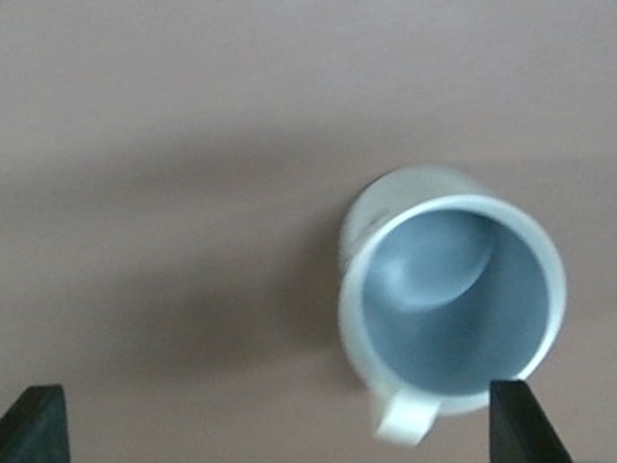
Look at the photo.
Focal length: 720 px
- hmm, the cup at (454,291)... left of my hand or right? Use a full sentence.
- The side of the gripper that the cup at (454,291) is on is the right.
- How far is the cup at (454,291) beyond where the jaws currently end, along the gripper axis in cm? Use a full sentence.
- In the pointing direction, the distance still to close between the jaws and the cup at (454,291) is 19.5 cm.
